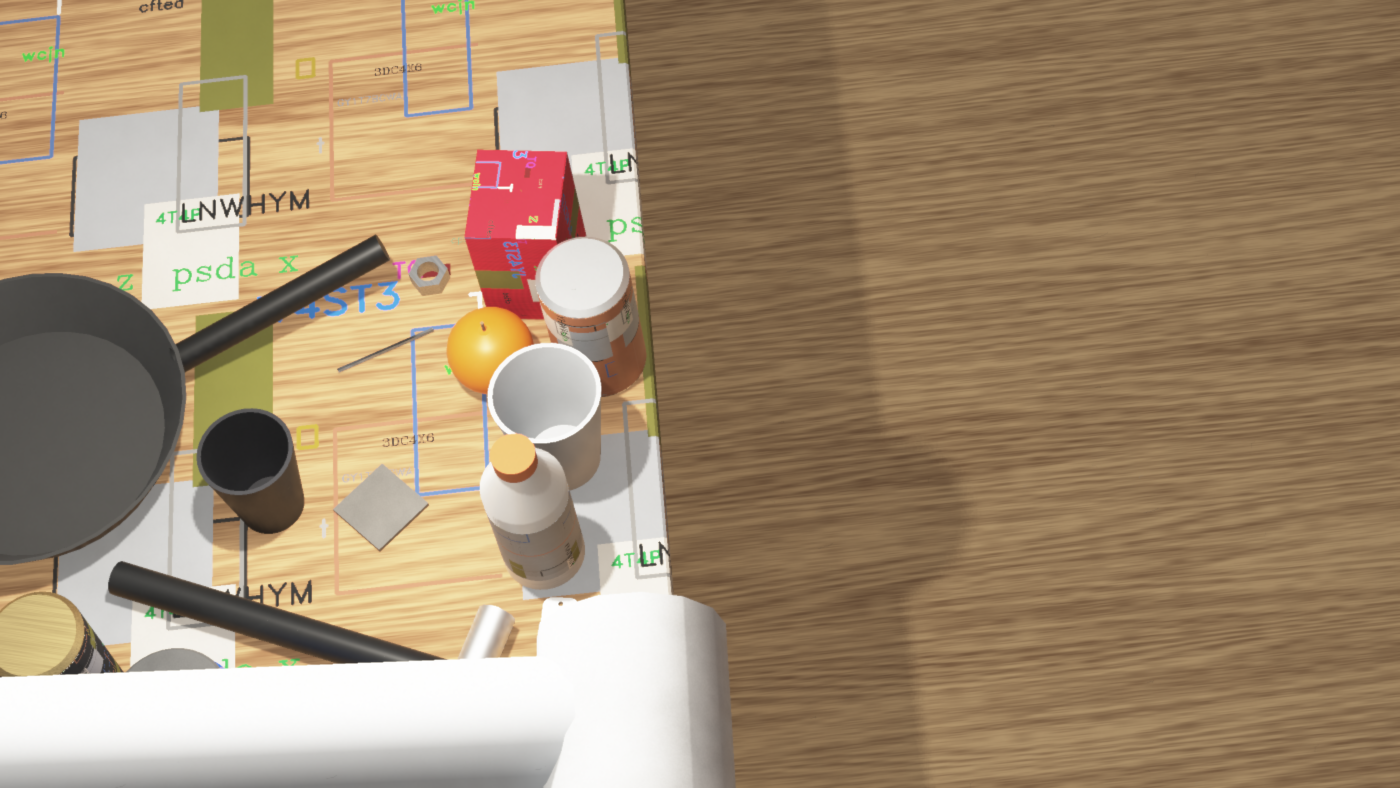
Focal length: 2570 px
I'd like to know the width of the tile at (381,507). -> 0.05 m
